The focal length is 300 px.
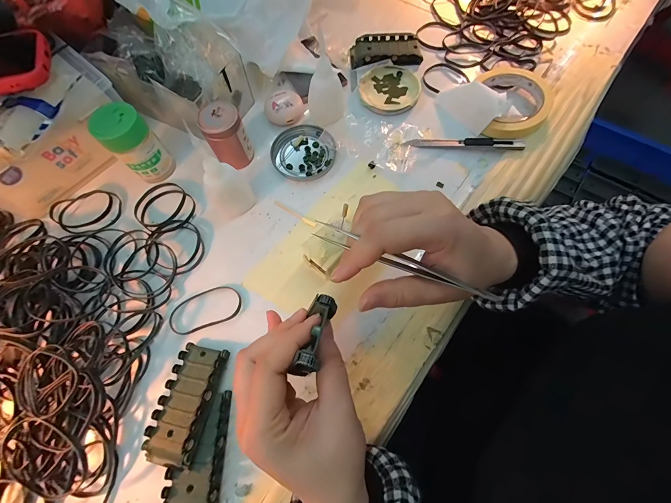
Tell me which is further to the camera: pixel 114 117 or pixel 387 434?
pixel 114 117

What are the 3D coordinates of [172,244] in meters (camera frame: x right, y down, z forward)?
(-0.182, -0.008, 0.338)

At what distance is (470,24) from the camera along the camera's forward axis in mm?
436

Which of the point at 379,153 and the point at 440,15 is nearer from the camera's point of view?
the point at 379,153

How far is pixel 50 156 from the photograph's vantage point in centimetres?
33.0

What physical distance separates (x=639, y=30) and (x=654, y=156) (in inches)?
13.16

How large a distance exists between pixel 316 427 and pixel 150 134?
343 mm

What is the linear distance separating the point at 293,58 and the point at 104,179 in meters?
0.290

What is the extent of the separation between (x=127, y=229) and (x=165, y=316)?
0.383 ft

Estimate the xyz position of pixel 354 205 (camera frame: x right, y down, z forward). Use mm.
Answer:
(20, -48, 316)

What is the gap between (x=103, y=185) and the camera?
37.0 centimetres

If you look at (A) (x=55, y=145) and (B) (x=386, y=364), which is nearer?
(B) (x=386, y=364)

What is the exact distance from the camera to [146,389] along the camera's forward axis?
0.952ft

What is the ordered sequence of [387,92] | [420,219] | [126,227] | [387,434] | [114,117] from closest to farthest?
[420,219], [387,434], [114,117], [126,227], [387,92]

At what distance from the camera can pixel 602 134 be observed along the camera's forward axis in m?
0.655

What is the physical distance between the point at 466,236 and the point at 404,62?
0.350 m

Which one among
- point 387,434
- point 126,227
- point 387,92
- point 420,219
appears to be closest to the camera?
point 420,219

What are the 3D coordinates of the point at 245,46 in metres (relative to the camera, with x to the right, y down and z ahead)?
(-0.110, -0.249, 0.366)

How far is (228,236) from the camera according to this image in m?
0.346

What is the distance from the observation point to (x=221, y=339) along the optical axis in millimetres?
298

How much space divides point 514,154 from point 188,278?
1.310ft

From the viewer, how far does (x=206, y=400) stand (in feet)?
0.864

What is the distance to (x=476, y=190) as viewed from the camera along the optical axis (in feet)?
1.155
